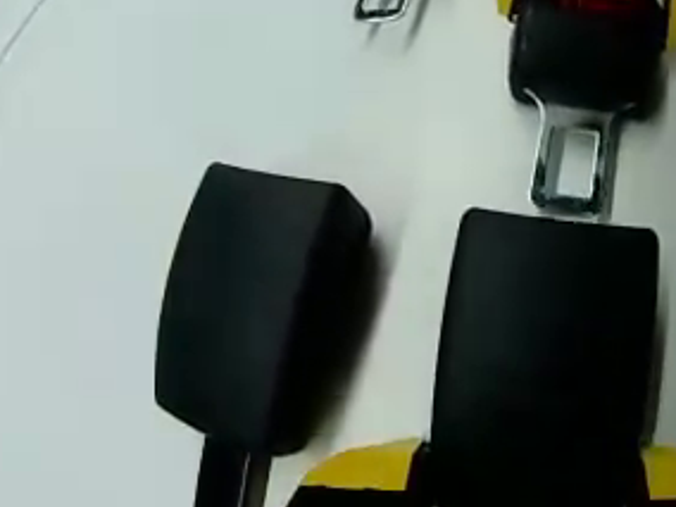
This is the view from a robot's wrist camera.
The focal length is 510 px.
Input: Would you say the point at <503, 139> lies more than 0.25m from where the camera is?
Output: No
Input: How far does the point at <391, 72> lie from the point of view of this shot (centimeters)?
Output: Approximately 18.2cm
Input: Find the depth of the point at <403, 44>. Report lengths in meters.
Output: Approximately 0.186m
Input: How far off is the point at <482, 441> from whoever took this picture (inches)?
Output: Approximately 4.2in
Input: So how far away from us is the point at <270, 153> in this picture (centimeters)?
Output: Approximately 18.5cm
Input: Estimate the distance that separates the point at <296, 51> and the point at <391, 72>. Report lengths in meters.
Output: Approximately 0.046m
